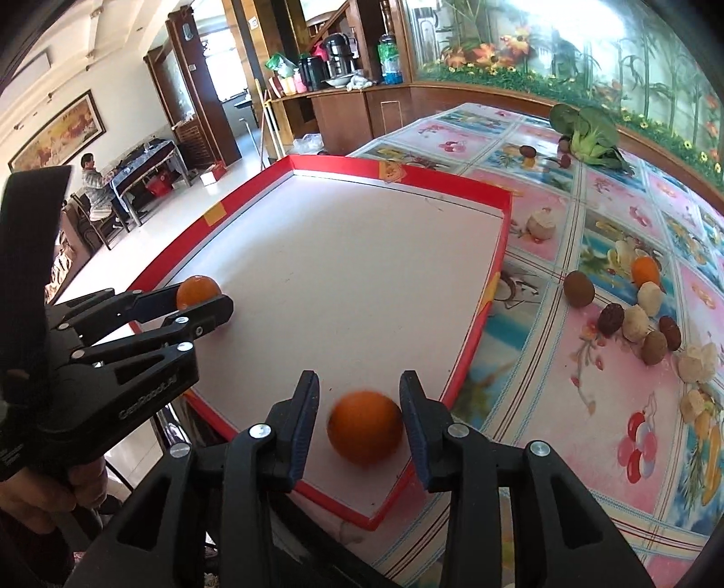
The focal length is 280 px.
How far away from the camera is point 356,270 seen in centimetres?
19.9

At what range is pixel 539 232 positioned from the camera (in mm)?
198

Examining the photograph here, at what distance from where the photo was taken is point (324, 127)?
1.452 m

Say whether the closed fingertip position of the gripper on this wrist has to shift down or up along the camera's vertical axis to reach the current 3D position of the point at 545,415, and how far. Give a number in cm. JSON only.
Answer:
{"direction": "down", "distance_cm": 2.3}

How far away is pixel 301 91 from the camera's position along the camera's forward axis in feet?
4.351

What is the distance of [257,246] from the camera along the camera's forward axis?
0.234 m

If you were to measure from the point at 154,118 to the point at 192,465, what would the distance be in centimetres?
524.6

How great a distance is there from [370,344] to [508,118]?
23.49 inches

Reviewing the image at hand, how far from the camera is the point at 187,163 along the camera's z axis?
10.561ft

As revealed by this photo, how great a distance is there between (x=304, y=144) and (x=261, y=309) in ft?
6.168

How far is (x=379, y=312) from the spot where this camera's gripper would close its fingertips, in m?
0.057

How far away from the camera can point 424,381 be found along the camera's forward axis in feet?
0.468

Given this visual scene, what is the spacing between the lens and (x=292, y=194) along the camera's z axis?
0.933 ft

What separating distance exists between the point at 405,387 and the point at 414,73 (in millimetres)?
1575

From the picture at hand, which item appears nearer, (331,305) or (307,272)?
(331,305)

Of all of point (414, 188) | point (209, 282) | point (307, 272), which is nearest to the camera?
point (209, 282)

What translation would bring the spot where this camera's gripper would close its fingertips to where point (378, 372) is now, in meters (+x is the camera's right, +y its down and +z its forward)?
(0.009, -0.001, 0.020)

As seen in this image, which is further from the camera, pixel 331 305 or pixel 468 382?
pixel 331 305

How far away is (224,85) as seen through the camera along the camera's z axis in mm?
3131

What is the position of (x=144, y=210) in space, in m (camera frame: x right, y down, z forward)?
(-2.881, -1.284, 2.760)

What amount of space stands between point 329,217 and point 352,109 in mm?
1396

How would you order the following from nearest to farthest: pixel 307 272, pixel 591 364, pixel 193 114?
pixel 591 364 → pixel 307 272 → pixel 193 114

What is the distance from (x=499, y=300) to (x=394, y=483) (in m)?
0.131

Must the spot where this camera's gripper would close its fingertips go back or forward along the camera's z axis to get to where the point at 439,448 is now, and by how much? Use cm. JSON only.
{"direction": "back", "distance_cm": 5.7}

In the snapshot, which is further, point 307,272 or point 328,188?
point 328,188

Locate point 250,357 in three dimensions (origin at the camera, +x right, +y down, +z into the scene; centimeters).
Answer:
(-6.9, 3.2, 16.5)

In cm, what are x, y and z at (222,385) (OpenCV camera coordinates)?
(-8.6, 5.0, 15.5)
